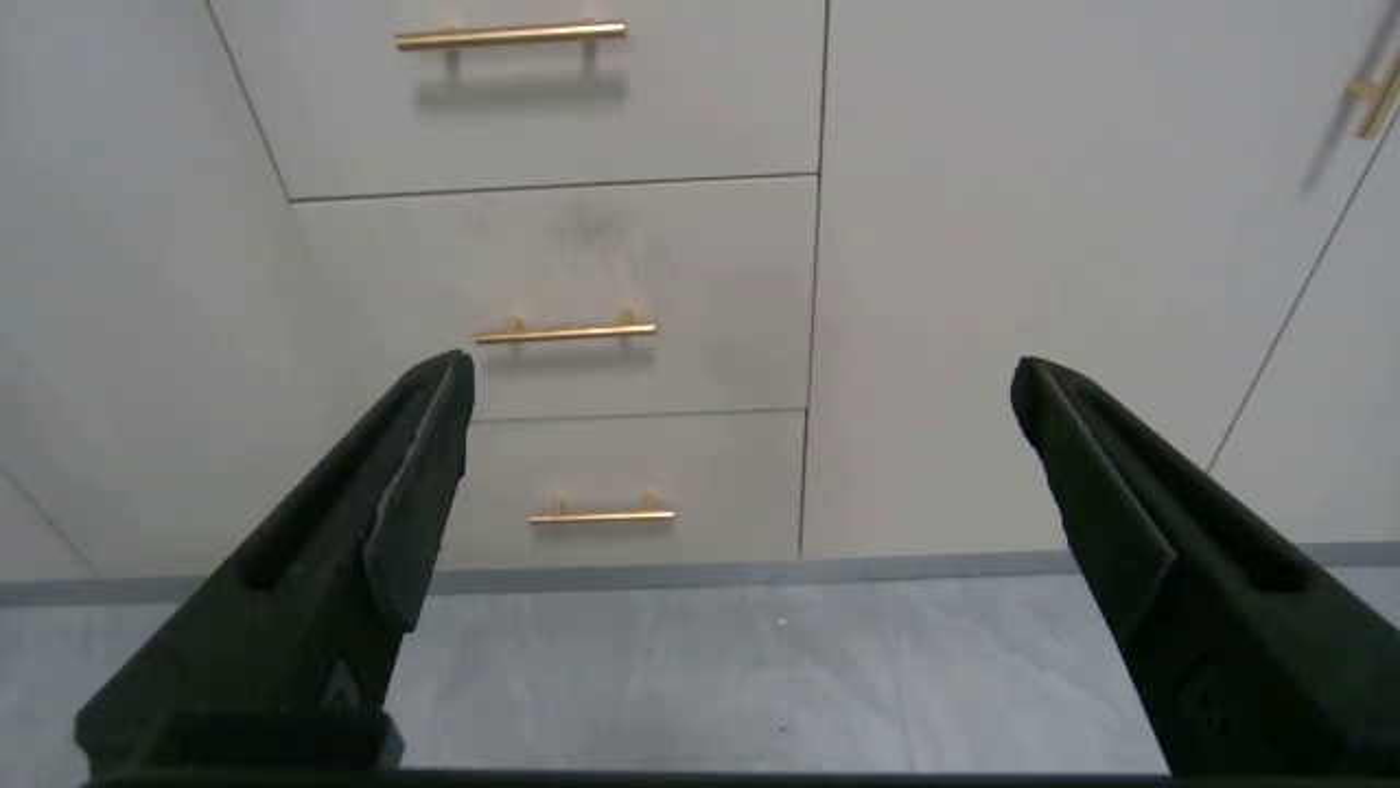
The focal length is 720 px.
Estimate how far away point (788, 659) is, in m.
0.792
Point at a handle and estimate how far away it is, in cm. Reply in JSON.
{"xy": [648, 515], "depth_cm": 79.6}
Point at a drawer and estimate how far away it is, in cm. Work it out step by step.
Pixel: (687, 99)
Endpoints: (252, 99), (819, 99)
Span in pixels = 819 - 252 = 567 px
True span ≈ 41.3 cm
Depth = focal length × true span / span in pixels = 720 × 41.3 / 567 = 52.4 cm
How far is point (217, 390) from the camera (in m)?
0.700
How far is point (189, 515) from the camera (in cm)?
82.3
